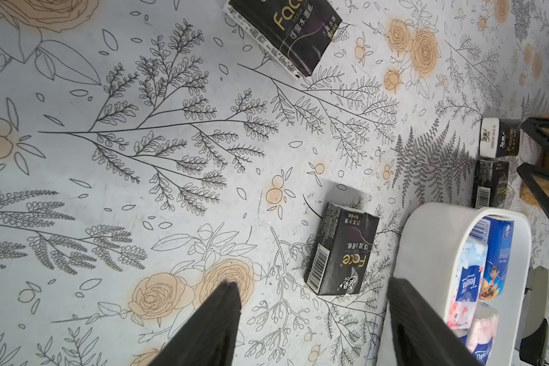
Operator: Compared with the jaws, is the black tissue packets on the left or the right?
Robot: left
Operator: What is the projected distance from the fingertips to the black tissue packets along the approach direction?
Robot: ~0.109 m
